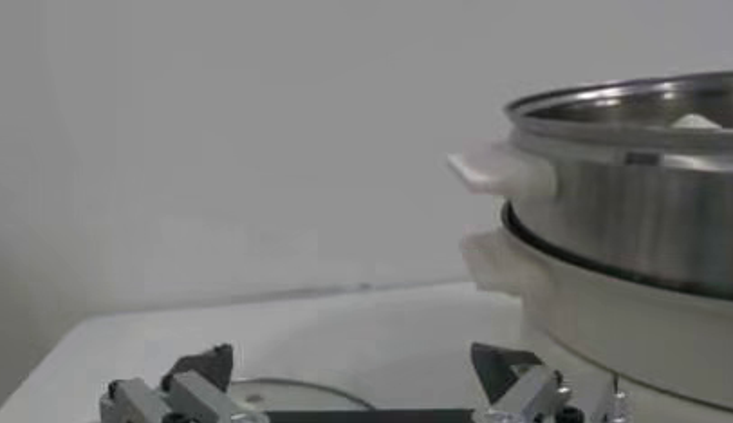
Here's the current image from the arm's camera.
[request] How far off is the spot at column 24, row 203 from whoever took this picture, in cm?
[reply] Approximately 62.3 cm.
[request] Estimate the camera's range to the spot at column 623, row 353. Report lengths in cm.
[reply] Estimated at 31.1 cm.
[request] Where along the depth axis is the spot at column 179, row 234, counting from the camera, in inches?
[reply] Maybe 25.4 in.
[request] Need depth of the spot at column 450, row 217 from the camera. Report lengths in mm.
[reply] 667 mm or so.
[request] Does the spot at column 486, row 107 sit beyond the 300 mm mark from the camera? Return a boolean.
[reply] True
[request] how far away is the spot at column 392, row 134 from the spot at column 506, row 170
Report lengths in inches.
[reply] Straight line: 12.4 in.
